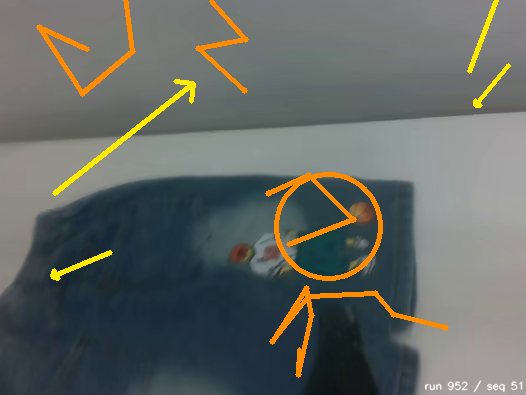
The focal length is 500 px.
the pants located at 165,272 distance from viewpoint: 0.599 meters
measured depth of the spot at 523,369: 0.424 meters
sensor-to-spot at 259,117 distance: 0.815 meters
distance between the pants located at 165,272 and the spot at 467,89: 0.470 meters
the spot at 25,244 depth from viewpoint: 0.730 meters
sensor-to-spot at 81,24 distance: 0.761 meters
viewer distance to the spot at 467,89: 0.688 meters
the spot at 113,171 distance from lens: 0.778 meters
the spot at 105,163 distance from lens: 0.799 meters
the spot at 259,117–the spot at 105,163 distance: 0.258 meters
